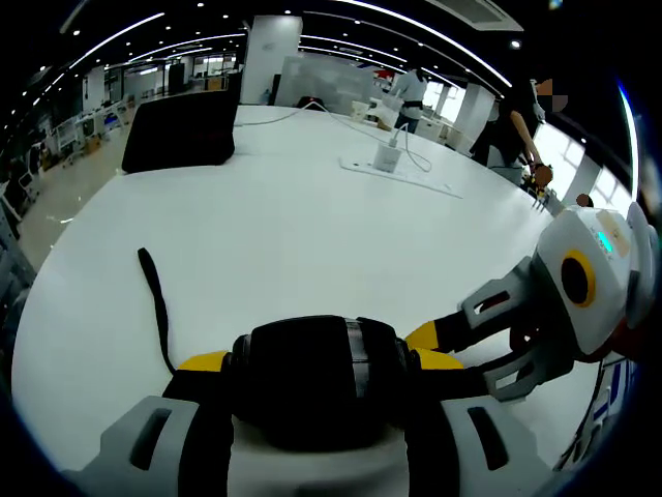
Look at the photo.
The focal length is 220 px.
What's the straight distance from the spot at pixel (399,360) over to the spot at pixel (417,205)?
A. 26 inches
B. 13 inches
C. 6 inches
D. 54 inches

B

Please tell me the depth of the spot at pixel (430,324) as seen from the camera.
A. 5 inches
B. 1 inch
C. 3 inches
D. 10 inches

A

Range to the spot at pixel (457,218)?
A. 6 inches
B. 14 inches
C. 9 inches

B

Give me the range from the camera to the spot at pixel (399,360).
A. 3 inches
B. 2 inches

A

I need the actual distance from the spot at pixel (457,218) to the spot at pixel (253,243), not the on-screen one.
A. 3 inches
B. 5 inches
C. 8 inches
D. 14 inches

D

From the viewpoint of this shot, is the spot at pixel (253,243) under 4 inches away?
A. No
B. Yes

A

The spot at pixel (242,118) vs the spot at pixel (417,205): is the first one nearer the camera?
A. Yes
B. No

B

